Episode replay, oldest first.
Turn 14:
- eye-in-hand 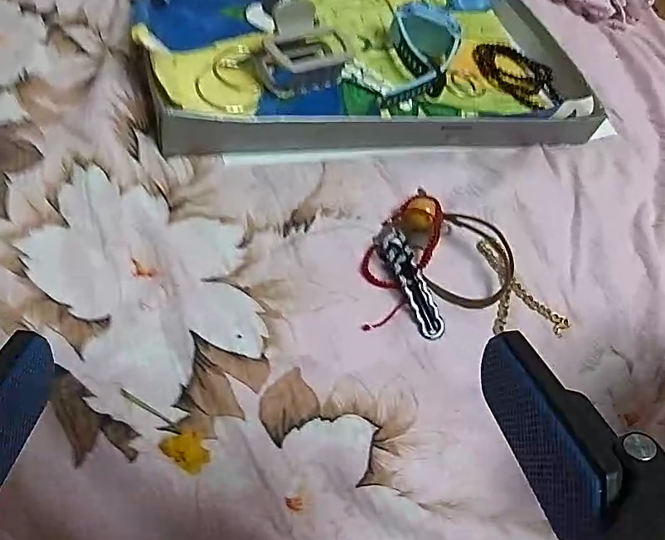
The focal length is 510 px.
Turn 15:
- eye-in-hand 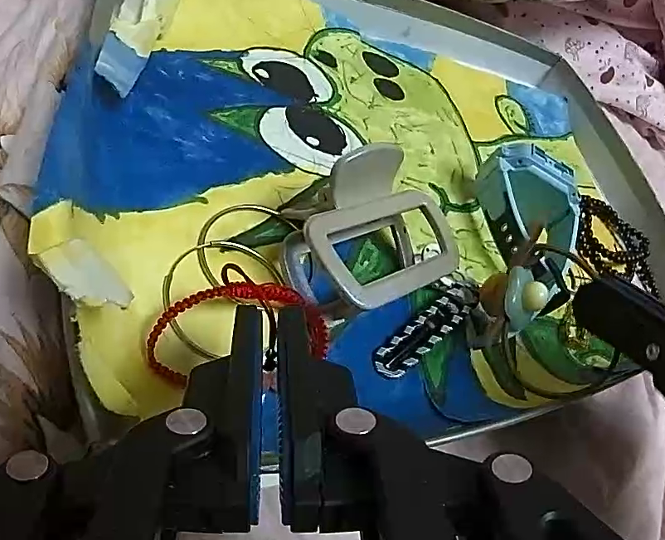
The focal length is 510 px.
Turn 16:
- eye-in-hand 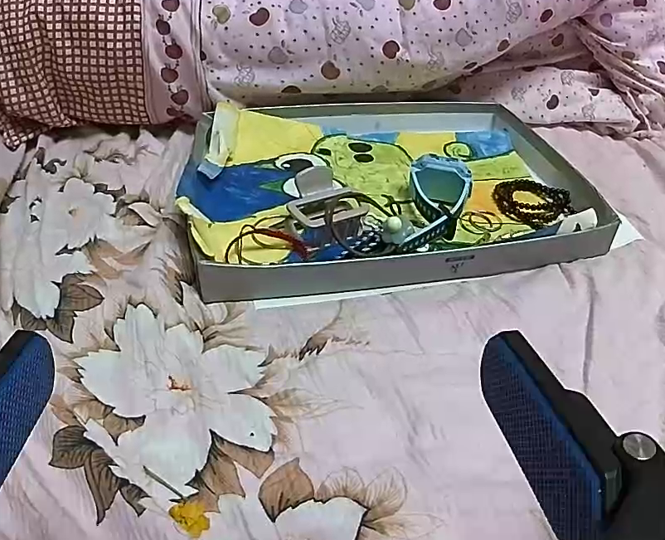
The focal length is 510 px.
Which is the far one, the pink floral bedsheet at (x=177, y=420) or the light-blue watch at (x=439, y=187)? the light-blue watch
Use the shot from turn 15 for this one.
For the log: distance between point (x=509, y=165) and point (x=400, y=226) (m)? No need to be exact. 0.08 m
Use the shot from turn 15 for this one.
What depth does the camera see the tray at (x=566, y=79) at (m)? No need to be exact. 0.36 m
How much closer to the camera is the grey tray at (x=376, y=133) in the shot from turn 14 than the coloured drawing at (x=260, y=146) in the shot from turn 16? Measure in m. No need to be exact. 0.21 m
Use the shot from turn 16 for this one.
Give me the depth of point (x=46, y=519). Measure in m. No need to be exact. 0.19 m
